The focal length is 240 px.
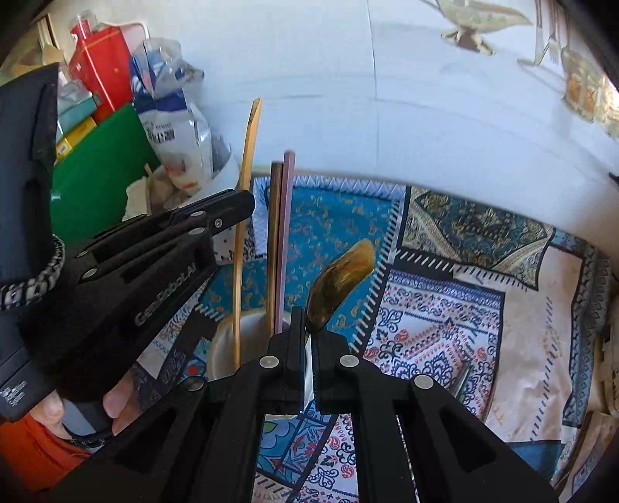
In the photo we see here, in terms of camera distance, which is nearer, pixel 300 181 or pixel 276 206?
pixel 276 206

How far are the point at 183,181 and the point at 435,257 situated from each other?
1.173 feet

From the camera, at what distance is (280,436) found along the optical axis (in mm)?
201

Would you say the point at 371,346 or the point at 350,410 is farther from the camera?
the point at 371,346

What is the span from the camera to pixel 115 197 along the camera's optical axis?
0.33 metres

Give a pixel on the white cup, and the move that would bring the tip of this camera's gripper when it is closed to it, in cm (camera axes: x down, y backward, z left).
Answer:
(224, 348), offset (4.2, -5.4, 6.7)

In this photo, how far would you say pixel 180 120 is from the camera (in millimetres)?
226

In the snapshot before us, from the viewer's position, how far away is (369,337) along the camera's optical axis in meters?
0.25

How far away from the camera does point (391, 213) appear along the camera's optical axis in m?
0.33

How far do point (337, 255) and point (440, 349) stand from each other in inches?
7.05

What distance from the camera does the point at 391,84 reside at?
194mm

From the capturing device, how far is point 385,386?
0.06 m

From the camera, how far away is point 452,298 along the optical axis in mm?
251

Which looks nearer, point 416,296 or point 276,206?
point 276,206

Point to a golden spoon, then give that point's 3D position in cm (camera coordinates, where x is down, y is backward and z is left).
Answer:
(340, 283), at (1.2, -10.0, -1.6)

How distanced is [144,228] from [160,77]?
0.618ft

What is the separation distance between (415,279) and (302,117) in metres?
0.26

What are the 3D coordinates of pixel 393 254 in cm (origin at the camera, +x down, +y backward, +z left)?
(-0.1, -30.2, -12.0)

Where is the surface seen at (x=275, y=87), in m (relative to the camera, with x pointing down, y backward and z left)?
(-0.219, -0.254, 0.035)
